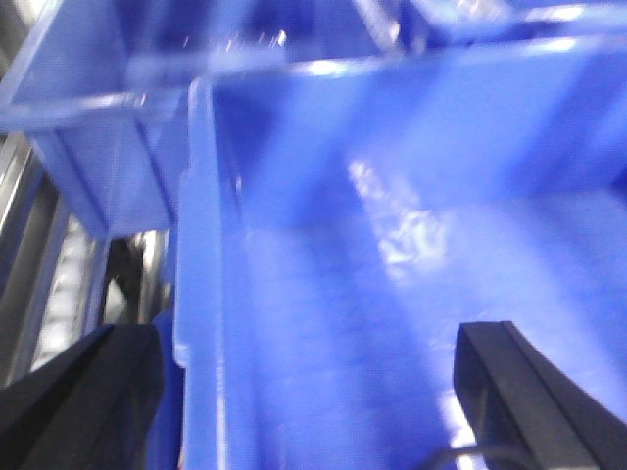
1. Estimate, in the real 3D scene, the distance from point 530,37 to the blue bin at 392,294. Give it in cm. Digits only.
24.3
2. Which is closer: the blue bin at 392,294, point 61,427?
point 61,427
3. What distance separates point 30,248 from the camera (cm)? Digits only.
51.4
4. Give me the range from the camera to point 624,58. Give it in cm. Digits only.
37.8
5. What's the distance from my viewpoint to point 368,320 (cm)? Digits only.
39.2
